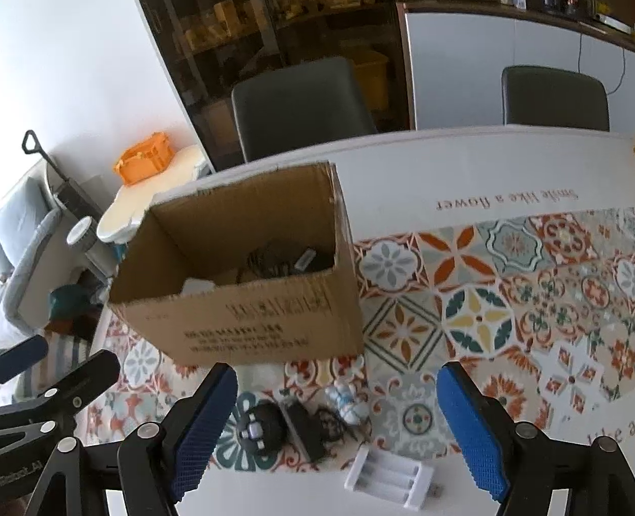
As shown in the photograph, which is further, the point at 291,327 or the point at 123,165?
the point at 123,165

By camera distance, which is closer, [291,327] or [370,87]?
[291,327]

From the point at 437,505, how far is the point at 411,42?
1121 millimetres

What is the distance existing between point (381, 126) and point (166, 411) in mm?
1270

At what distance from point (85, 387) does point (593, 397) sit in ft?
1.42

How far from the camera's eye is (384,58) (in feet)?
3.39

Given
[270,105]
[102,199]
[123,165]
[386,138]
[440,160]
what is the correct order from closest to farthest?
[440,160] < [386,138] < [270,105] < [123,165] < [102,199]

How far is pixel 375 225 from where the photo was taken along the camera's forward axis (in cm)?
45.1

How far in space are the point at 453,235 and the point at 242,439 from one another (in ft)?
1.21

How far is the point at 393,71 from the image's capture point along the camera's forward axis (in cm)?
105.1

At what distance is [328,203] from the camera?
1.134ft

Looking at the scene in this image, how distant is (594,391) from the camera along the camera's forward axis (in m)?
0.22

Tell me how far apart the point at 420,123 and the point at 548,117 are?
534mm

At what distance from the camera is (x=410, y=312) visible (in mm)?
348

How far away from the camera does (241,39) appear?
0.94 meters

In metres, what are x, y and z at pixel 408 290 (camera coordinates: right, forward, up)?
(0.110, 0.368, -0.039)

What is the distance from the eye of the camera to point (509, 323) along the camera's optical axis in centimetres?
30.5

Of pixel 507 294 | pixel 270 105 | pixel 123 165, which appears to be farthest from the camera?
pixel 123 165

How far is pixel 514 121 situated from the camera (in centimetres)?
57.1

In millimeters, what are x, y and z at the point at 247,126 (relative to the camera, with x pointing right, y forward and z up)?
(-214, 872, 397)

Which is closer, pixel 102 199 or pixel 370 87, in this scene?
pixel 370 87

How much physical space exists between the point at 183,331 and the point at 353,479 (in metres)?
0.21

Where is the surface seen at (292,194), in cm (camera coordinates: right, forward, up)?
(-2.8, 33.9, 7.0)
